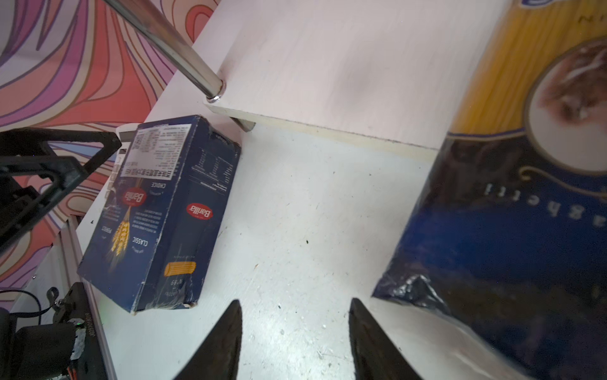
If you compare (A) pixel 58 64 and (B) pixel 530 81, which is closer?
(B) pixel 530 81

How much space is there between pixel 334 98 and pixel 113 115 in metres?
0.53

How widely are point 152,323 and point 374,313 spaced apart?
10.62 inches

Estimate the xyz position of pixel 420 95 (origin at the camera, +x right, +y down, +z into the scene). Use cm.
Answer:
(8.9, -6.2, 14.9)

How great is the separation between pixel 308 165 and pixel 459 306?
0.592ft

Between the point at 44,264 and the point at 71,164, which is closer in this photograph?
the point at 71,164

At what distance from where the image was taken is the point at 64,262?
1.401 feet

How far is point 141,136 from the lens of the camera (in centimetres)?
28.7

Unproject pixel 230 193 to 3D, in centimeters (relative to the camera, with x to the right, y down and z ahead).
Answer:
(-8.4, 0.5, 28.1)

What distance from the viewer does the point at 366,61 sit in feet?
0.59

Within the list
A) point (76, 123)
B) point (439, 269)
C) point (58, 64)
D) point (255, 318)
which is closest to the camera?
point (439, 269)

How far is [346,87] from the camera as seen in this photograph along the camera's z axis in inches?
7.08

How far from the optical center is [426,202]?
0.11 metres

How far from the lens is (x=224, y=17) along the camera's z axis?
472 mm

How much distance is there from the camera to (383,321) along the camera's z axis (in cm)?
16.1

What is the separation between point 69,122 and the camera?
42.7 cm

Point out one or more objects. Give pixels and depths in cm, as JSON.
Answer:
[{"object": "dark-blue bag", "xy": [509, 230], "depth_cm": 8.6}]

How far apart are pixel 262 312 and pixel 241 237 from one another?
3.07 inches
